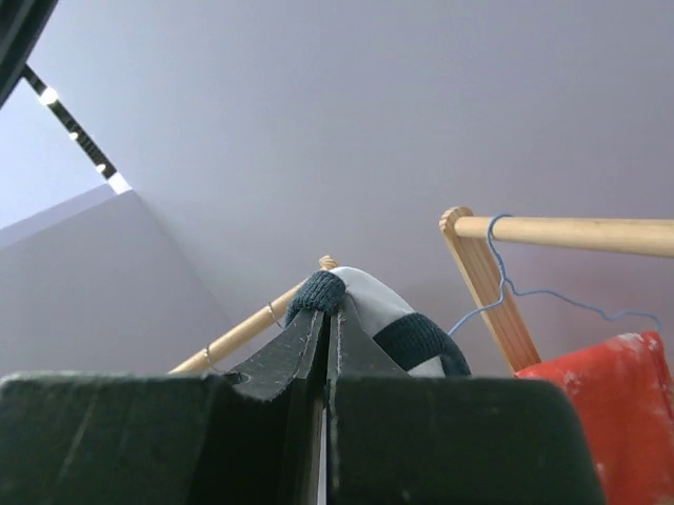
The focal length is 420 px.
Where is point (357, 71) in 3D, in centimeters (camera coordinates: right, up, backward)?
(1.9, 27.2, -62.3)

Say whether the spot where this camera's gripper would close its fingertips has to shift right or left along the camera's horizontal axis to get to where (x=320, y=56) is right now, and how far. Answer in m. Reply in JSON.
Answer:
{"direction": "left", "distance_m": 0.033}

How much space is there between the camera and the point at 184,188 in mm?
934

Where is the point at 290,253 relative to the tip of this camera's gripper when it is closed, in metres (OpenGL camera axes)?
(-0.112, 0.013, -0.730)

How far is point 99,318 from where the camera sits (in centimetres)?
97.4

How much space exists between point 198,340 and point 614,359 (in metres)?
0.965

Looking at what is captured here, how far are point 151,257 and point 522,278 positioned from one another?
898mm

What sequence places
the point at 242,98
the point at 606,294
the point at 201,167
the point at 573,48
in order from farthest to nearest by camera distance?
the point at 201,167
the point at 242,98
the point at 606,294
the point at 573,48

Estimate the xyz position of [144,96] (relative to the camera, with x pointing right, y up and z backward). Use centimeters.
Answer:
(-41.8, 32.2, -85.5)

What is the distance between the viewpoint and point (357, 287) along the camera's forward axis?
0.143 metres

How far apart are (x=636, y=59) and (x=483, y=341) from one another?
1.615ft

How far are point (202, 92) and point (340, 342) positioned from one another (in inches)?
31.55

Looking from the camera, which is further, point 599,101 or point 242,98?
point 242,98

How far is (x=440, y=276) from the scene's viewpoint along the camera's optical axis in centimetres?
73.3

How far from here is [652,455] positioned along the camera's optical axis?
49.8 centimetres

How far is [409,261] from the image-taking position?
0.749 m

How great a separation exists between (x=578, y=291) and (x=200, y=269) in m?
0.839

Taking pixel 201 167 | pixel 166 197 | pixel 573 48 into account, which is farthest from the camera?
pixel 166 197

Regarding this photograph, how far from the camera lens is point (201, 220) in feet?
3.140

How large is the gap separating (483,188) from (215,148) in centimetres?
52.9

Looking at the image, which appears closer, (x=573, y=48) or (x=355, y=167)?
(x=573, y=48)

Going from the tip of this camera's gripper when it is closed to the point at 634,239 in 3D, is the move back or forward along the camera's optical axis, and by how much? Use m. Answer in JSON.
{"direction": "forward", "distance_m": 0.147}

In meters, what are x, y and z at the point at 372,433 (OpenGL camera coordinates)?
(0.002, -0.014, -0.031)

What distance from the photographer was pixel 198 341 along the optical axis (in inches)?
44.13

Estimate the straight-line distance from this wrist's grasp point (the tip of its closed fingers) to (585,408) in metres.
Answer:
0.484

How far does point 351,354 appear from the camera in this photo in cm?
8.7

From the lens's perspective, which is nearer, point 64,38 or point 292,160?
point 292,160
